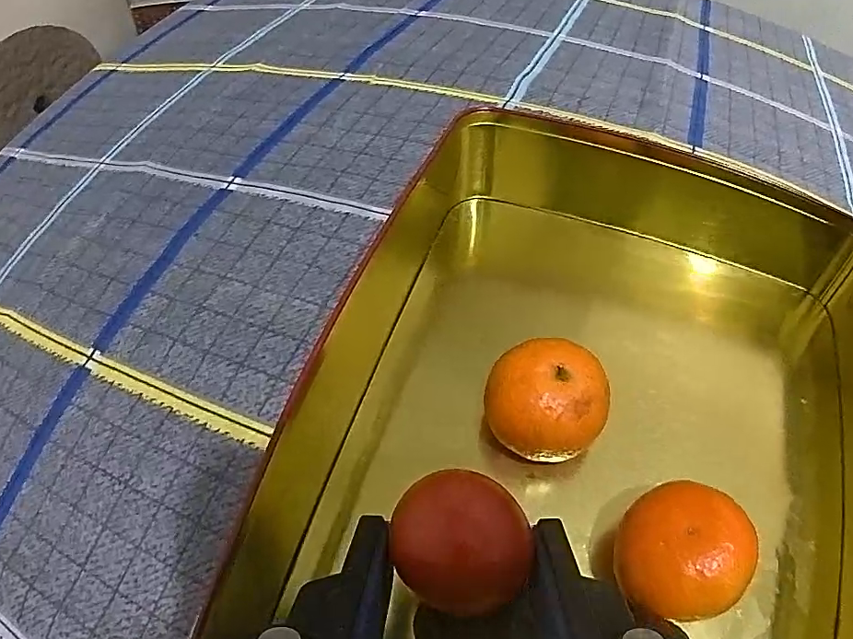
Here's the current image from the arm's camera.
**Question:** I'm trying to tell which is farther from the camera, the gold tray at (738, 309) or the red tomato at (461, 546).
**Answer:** Comparing the gold tray at (738, 309) with the red tomato at (461, 546), the object at greater depth is the gold tray.

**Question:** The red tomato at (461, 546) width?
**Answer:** Measured across, the red tomato at (461, 546) comes to 2.9 centimetres.

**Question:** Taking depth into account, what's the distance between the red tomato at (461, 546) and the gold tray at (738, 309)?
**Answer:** Going straight from the red tomato at (461, 546) to the gold tray at (738, 309) covers 17.0 centimetres.

